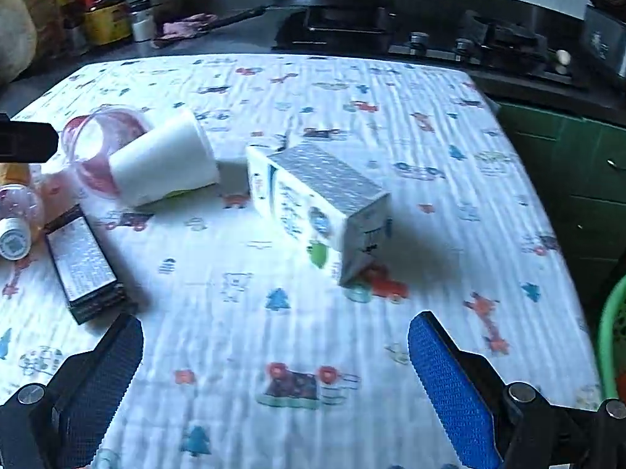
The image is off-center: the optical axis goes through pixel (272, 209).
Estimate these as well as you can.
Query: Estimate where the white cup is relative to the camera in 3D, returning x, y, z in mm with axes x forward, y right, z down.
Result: (310, -89, -46)
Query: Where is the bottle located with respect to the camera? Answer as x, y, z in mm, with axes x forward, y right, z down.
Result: (264, -221, -7)
